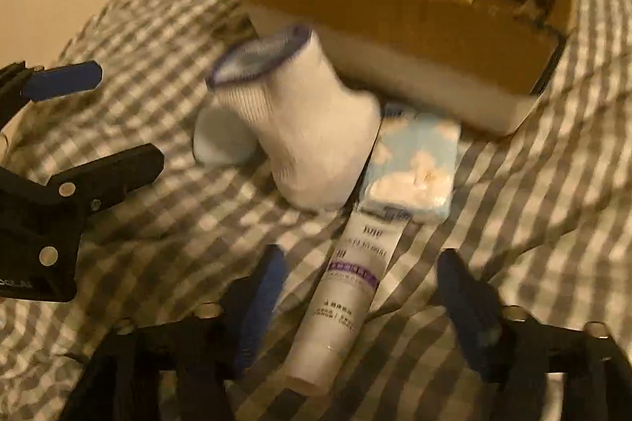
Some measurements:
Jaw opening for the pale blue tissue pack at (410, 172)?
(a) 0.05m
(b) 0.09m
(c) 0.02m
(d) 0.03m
a

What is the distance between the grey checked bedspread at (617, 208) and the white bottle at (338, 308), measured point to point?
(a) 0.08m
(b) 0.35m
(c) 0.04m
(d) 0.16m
d

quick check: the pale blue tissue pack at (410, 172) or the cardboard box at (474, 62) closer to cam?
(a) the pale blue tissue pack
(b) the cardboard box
b

